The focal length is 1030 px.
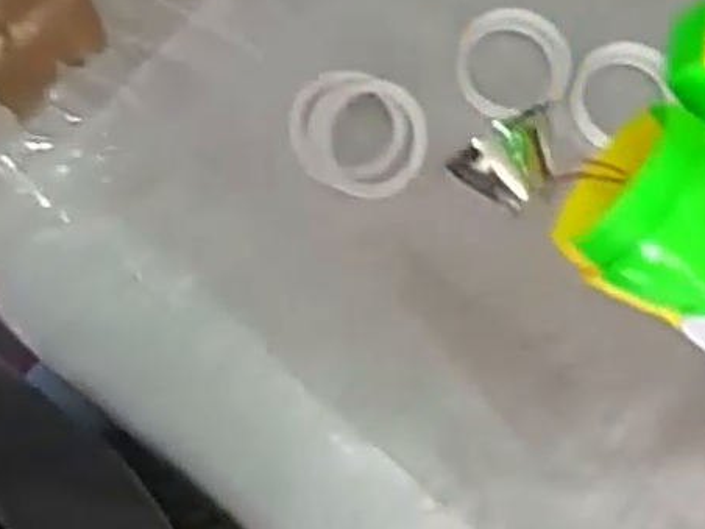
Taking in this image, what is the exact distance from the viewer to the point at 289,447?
1.431ft

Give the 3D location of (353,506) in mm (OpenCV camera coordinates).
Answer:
(0, 96, 432)

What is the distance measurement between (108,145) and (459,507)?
21.6cm

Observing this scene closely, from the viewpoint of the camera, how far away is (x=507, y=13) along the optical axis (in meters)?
0.480

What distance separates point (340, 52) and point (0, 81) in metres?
0.155

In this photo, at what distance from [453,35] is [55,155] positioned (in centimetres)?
19.1

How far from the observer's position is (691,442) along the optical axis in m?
0.450

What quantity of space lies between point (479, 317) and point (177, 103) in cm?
16.8

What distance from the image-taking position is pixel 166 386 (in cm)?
43.8

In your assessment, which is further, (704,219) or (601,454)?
(601,454)

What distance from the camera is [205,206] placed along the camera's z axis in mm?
457

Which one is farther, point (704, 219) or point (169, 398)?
point (169, 398)

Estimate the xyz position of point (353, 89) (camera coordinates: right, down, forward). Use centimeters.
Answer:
(0.0, -7.8, 45.6)

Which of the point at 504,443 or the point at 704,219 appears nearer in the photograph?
the point at 704,219

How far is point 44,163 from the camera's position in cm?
45.2

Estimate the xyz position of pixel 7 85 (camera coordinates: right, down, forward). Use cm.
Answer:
(-15.6, -8.1, 45.8)

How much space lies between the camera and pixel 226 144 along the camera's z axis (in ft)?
1.519

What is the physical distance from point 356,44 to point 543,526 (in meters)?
0.227

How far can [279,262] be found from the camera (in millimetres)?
456

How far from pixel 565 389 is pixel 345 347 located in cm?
9.6

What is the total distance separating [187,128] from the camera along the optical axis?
465 mm
